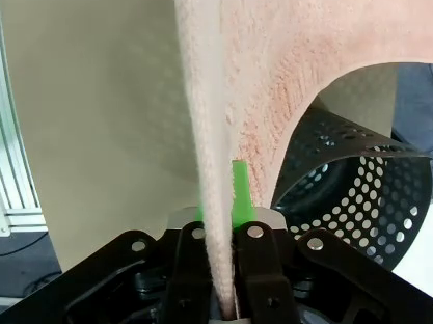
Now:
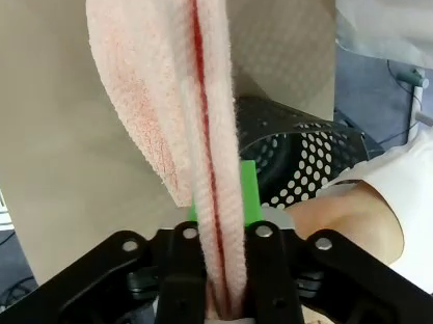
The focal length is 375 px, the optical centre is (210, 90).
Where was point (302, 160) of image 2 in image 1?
[358, 177]
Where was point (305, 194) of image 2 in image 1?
[358, 213]
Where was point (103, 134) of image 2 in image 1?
[151, 142]
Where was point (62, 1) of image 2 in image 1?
out of view
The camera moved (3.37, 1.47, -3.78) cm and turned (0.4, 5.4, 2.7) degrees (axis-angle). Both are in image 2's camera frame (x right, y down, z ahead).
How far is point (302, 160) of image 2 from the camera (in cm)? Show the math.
Match in image 1: (358, 177)
Lens distortion: too large to triangulate
Depth ≈ 63.3 cm
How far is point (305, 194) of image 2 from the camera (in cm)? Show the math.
Match in image 1: (358, 213)
Lens distortion: too large to triangulate
Depth ≈ 62.0 cm
